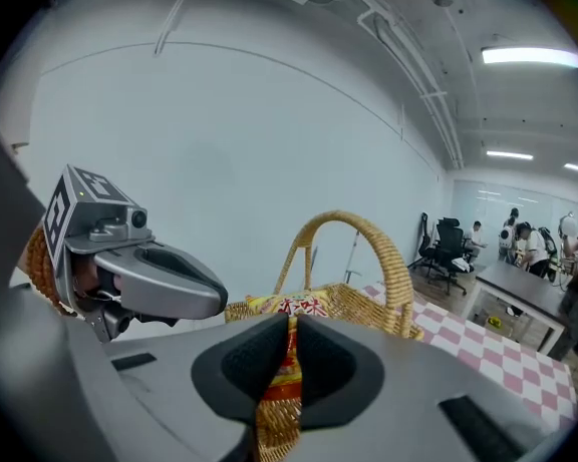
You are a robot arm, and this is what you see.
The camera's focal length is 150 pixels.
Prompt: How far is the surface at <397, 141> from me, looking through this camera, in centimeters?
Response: about 146.6 cm

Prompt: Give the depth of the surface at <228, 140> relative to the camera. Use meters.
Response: about 0.741 m

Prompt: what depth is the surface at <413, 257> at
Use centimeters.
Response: about 241.0 cm

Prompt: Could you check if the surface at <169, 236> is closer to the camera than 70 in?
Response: yes

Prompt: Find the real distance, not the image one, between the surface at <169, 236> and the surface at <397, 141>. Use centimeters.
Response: about 242.3 cm

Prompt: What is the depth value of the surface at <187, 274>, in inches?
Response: about 4.9 in

